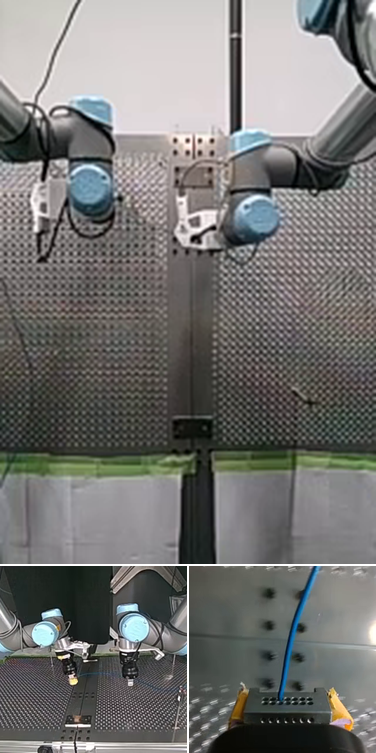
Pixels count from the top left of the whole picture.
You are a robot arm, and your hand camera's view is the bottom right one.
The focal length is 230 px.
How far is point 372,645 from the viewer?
0.229 m

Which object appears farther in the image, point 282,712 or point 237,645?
point 237,645

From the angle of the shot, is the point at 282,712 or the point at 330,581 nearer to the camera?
the point at 282,712

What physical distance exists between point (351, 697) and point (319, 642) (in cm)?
6.5

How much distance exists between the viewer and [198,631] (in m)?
0.236

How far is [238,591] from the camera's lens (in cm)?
22.6

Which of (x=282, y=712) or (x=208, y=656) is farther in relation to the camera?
(x=208, y=656)

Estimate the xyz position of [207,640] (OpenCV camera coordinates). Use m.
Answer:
(-0.075, -0.019, 0.237)

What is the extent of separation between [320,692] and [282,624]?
0.392 ft

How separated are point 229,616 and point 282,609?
0.052 metres

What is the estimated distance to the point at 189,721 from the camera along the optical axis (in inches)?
10.03

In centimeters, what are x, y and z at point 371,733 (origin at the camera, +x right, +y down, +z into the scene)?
(9.4, 7.7, 24.5)

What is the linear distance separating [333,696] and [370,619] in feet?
0.421

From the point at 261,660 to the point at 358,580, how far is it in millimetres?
119

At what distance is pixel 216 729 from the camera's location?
255 millimetres

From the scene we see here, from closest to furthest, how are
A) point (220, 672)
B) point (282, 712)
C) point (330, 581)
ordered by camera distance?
point (282, 712)
point (330, 581)
point (220, 672)

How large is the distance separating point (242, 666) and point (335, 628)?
0.100m

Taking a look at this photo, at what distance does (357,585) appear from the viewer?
21.9 cm

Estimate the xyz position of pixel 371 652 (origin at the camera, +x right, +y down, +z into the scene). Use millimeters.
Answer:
(87, -7, 230)

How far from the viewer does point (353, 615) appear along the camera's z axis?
225mm

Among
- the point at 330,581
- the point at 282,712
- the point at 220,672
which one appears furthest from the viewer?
the point at 220,672

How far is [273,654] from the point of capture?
0.772 ft

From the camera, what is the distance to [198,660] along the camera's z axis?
241 mm
